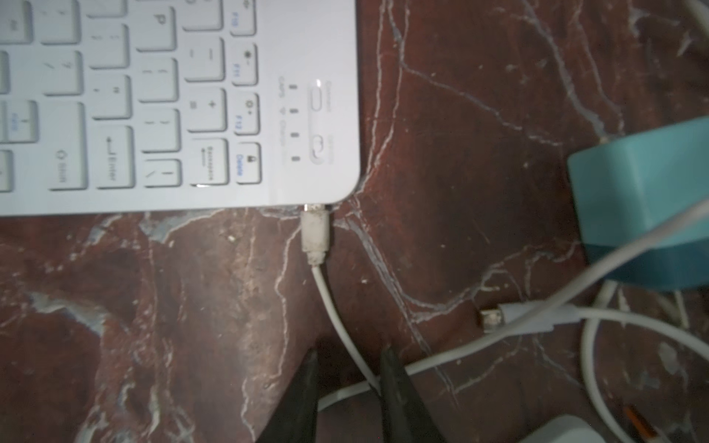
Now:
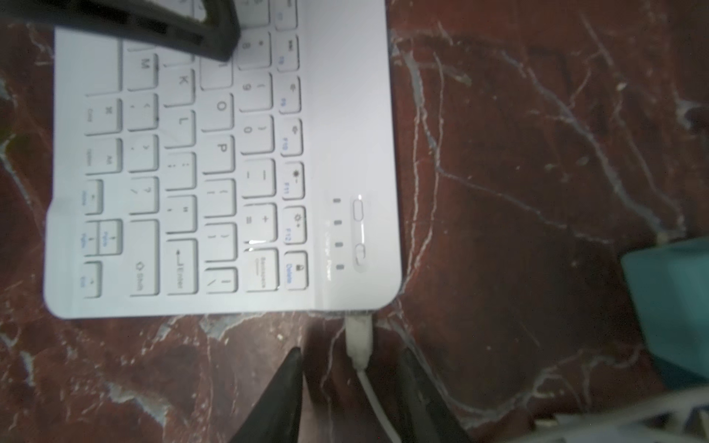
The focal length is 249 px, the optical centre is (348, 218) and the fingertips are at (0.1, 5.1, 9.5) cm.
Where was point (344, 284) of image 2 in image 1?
[300, 177]
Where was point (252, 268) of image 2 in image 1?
[198, 159]
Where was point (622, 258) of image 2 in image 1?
[568, 158]
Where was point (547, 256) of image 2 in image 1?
[502, 157]
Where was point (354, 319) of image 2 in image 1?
[310, 214]
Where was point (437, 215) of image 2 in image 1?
[399, 112]
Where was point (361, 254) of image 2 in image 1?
[318, 145]
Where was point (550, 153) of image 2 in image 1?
[512, 53]
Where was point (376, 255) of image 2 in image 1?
[334, 146]
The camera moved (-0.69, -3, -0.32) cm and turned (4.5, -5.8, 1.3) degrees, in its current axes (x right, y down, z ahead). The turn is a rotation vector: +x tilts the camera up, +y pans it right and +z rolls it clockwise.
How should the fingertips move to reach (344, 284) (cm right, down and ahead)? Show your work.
Match in image 1: (300, 177)
Lens distortion: small, but non-square pixels can throw off triangulation
Estimated depth ≈ 9.5 cm
Right of the camera = (x − centre x) × depth / focal length = (344 − 348) × 9.5 / 249 = -0.2 cm
Down from the camera = (y − centre y) × depth / focal length = (284 − 218) × 9.5 / 249 = 2.5 cm
Offset = (right, down, depth) − fingertips = (-0.2, 2.5, 9.5) − (0.1, 5.1, 9.5) = (-0.3, -2.6, 0.0) cm
Would closing now pinch that exact spot? no
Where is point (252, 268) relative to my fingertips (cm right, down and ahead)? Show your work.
Match in image 1: (198, 159)
Lens distortion: small, but non-square pixels can throw off triangulation
Estimated depth ≈ 9.9 cm
Right of the camera = (x − centre x) × depth / focal length = (252 − 348) × 9.9 / 249 = -3.8 cm
Down from the camera = (y − centre y) × depth / focal length = (268 − 218) × 9.9 / 249 = 2.0 cm
Offset = (right, down, depth) − fingertips = (-3.8, 2.0, 9.9) − (0.1, 5.1, 9.5) = (-3.9, -3.1, 0.4) cm
Would closing now pinch that exact spot? no
